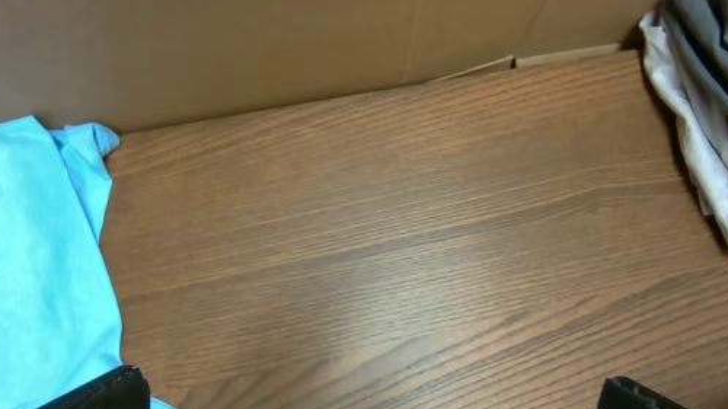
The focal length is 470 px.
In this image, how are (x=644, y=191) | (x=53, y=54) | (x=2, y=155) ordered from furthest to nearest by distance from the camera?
(x=644, y=191)
(x=2, y=155)
(x=53, y=54)

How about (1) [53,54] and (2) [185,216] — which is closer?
(1) [53,54]

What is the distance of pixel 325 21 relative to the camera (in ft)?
1.34

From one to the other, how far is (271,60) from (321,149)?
9.7 cm

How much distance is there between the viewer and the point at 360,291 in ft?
1.42

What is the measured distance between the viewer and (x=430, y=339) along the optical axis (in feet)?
1.38

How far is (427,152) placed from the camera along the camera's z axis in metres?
0.48

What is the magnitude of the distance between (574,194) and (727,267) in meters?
0.17

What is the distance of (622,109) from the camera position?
1.672ft

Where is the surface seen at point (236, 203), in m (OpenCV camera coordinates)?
(-0.123, -0.001, 0.460)

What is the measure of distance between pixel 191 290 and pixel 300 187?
139 mm

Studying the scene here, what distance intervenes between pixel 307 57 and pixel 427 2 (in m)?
0.12

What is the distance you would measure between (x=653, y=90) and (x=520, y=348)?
328 mm

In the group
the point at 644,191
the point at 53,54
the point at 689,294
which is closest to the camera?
the point at 53,54

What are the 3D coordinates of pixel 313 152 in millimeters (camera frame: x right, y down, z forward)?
(-50, -52, 481)

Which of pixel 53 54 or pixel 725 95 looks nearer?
pixel 53 54

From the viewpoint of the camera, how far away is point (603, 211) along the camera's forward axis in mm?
469

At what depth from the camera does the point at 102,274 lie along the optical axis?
426 millimetres

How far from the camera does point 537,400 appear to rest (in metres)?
0.41

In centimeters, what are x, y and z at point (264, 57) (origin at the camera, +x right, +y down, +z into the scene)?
(-8.9, -13.1, 43.1)

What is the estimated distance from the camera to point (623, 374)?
0.41 m

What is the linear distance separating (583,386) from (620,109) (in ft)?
0.97

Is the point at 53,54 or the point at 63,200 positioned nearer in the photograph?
the point at 53,54
